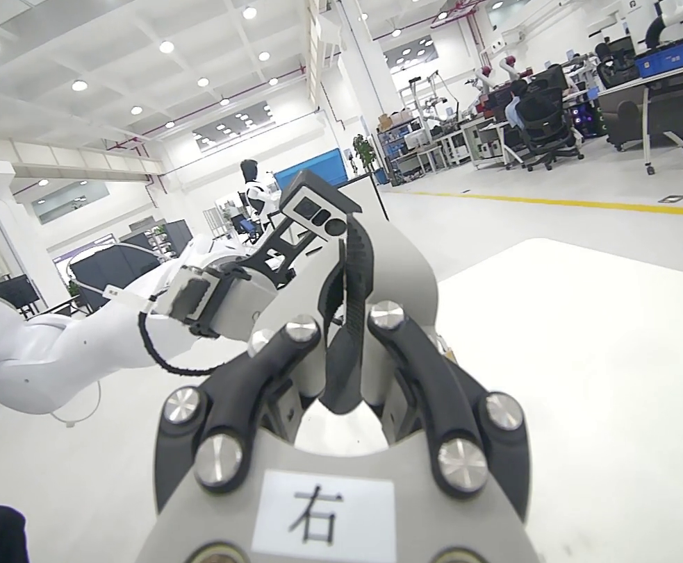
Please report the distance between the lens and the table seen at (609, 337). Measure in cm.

37.7 centimetres

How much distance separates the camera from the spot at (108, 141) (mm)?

6000 millimetres

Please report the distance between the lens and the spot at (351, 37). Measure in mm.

4722 millimetres

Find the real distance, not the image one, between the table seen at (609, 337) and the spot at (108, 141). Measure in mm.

7996 millimetres

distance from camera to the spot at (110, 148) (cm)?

609.7 centimetres

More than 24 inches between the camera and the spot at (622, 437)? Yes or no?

no

